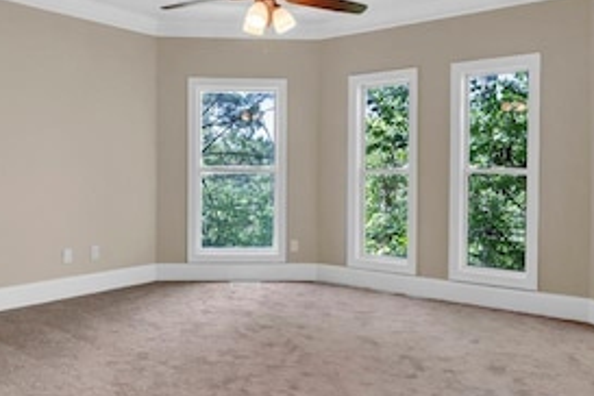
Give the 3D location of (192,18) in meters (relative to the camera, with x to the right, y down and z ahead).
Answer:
(-0.99, -1.69, 5.94)

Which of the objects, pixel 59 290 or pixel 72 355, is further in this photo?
pixel 59 290

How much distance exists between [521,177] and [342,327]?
1.93m

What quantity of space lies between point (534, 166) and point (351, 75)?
1.89 meters

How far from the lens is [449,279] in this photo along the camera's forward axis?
5537mm

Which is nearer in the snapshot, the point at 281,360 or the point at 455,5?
the point at 281,360

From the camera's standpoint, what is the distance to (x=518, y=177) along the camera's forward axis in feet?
17.2

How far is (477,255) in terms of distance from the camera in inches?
215

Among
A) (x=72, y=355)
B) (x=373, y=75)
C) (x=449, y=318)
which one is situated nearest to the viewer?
(x=72, y=355)

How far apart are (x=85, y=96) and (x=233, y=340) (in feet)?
8.60

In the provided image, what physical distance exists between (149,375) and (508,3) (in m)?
3.91

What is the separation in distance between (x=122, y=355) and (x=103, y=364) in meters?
0.18

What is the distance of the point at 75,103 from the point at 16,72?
0.58 m

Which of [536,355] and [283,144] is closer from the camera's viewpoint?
[536,355]

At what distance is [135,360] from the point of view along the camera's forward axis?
148 inches

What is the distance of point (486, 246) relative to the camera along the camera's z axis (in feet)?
17.8

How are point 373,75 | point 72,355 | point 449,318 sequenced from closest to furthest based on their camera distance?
point 72,355, point 449,318, point 373,75

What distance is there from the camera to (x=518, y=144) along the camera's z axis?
17.2 ft

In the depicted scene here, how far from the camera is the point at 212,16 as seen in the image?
232 inches

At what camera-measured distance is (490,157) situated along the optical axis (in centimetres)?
536

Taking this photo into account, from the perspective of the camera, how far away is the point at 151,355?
386cm

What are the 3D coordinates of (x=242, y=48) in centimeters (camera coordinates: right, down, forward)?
(-53, -144, 612)

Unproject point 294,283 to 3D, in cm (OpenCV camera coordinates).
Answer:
(-3, 81, 614)
